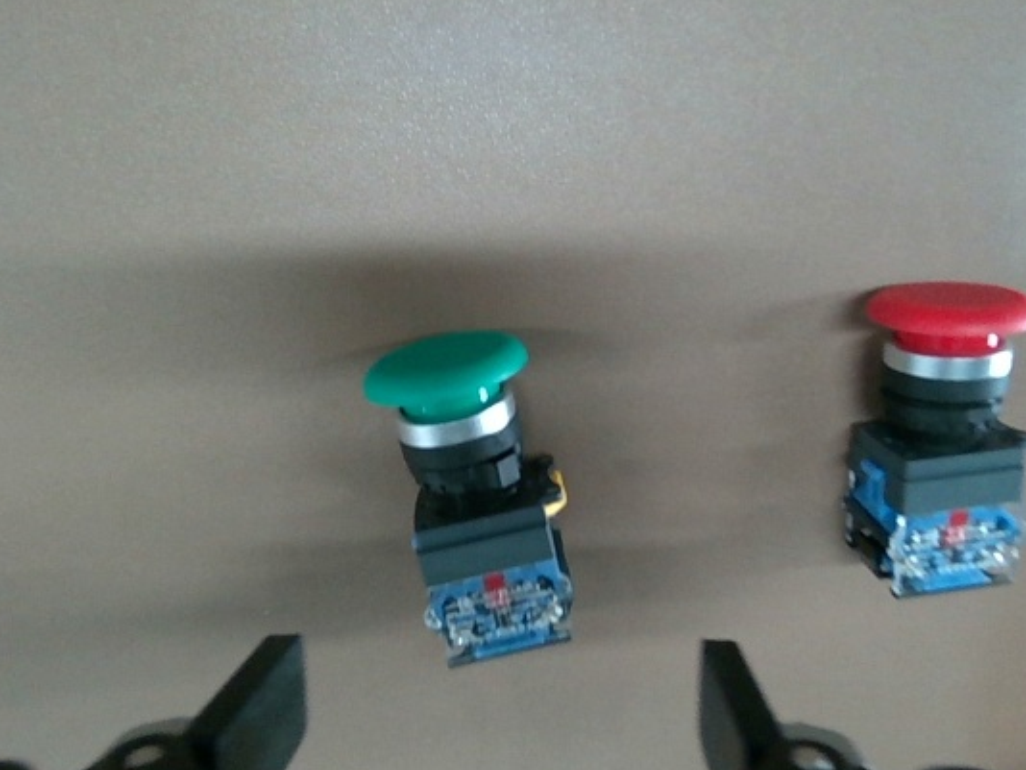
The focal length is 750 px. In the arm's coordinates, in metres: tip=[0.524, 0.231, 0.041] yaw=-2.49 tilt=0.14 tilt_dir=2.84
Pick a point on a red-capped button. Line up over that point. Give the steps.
Red-capped button: pixel (942, 438)
Going straight down, the gripper lands at: (506, 615)
Offset right in the image ≈ 0.112 m
Offset up in the image ≈ 0.041 m
Image right, in the arm's axes = (cos(yaw), sin(yaw)) = (cos(-2.49), sin(-2.49)) = (-0.795, -0.606)
Image up, in the arm's axes = (-sin(yaw), cos(yaw)) = (0.606, -0.795)
Move = offset right × image right + offset up × image up = 0.112 × (-0.795, -0.606) + 0.041 × (0.606, -0.795) = (-0.064, -0.100) m
Goal = tip + move = (0.524, 0.231) + (-0.064, -0.100) = (0.460, 0.131) m
Distance to move = √((-0.064)² + (-0.100)²) = 0.119 m
Lined up already (within 0.02 m)? 0.119 ≥ 0.02, so no
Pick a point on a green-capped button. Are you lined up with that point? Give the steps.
Green-capped button: pixel (467, 488)
Going straight down, the gripper lands at: (506, 615)
Offset right in the image ≈ -0.008 m
Offset up in the image ≈ 0.032 m
Image right, in the arm's axes = (cos(yaw), sin(yaw)) = (cos(-2.49), sin(-2.49)) = (-0.795, -0.606)
Image up, in the arm's axes = (-sin(yaw), cos(yaw)) = (0.606, -0.795)
Move = offset right × image right + offset up × image up = -0.008 × (-0.795, -0.606) + 0.032 × (0.606, -0.795) = (0.026, -0.021) m
Goal = tip + move = (0.524, 0.231) + (0.026, -0.021) = (0.550, 0.210) m
Distance to move = √(0.026² + (-0.021)²) = 0.033 m
Lined up (within 0.02 m)? 0.033 ≥ 0.02, so no
